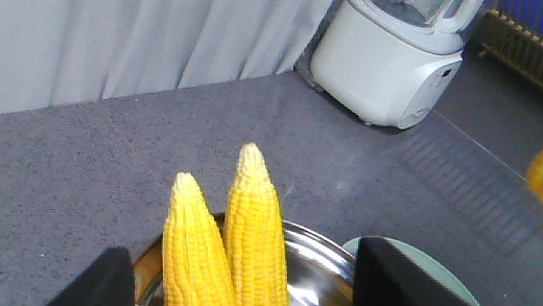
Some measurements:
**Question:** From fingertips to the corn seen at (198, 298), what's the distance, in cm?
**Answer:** 22.9 cm.

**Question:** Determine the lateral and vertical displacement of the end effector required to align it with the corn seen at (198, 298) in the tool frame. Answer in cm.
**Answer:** Left 2.6 cm, down 14.3 cm.

